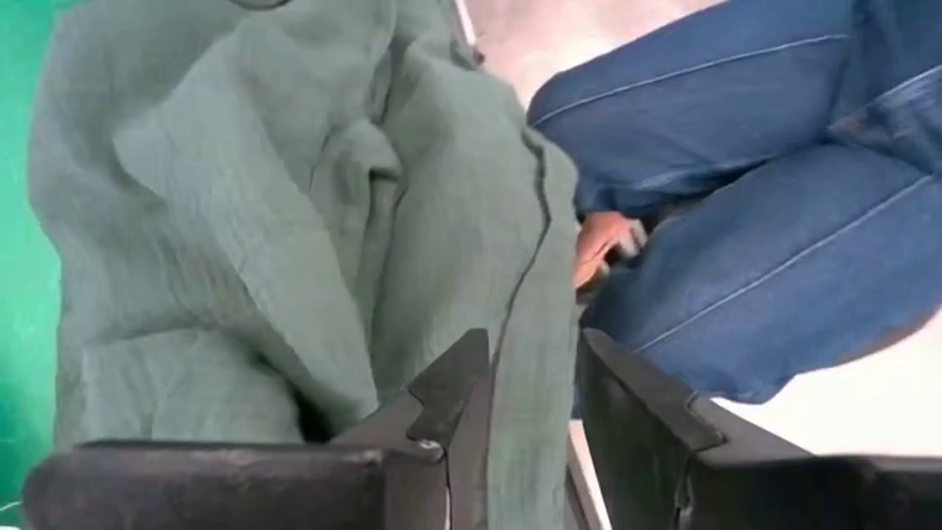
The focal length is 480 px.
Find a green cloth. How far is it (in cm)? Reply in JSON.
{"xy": [230, 137], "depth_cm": 19.2}
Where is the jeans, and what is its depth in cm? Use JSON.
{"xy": [763, 109], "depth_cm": 48.2}
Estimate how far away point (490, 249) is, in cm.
22.8
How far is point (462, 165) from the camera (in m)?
0.232
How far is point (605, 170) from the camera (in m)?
0.486
